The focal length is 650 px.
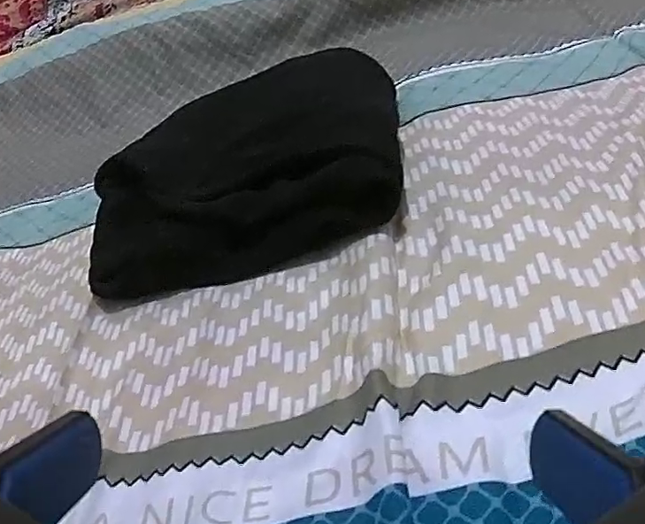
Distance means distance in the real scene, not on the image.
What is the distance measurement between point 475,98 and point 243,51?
0.305 metres

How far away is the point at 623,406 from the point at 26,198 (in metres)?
0.595

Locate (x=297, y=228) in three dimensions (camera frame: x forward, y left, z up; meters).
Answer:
(0.391, 0.015, 0.020)

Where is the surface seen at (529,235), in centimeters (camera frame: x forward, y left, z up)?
(33.4, -10.8, 1.4)

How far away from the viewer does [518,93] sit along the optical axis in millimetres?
487

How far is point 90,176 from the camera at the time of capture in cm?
63.3

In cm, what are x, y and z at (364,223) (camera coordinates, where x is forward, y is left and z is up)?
(38.4, -2.5, 2.2)

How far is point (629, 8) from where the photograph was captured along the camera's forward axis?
57.4 cm

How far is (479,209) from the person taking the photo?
0.371 metres

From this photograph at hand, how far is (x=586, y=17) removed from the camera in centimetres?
59.0

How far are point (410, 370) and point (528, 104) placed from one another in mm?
269

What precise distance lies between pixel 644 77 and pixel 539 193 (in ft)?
0.583

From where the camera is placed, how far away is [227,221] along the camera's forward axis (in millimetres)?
396

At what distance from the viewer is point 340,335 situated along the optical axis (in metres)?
0.324

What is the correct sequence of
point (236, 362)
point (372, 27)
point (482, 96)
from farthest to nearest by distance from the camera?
point (372, 27)
point (482, 96)
point (236, 362)

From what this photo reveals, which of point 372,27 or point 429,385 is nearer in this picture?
point 429,385

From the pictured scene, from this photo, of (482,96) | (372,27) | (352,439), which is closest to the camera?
(352,439)

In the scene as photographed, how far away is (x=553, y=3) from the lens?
0.636 m

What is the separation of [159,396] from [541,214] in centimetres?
22.6

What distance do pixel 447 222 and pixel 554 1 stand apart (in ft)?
1.340

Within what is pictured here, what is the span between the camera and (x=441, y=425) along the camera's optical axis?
10.16 inches

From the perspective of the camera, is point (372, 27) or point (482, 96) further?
point (372, 27)

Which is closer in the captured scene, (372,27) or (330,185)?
(330,185)
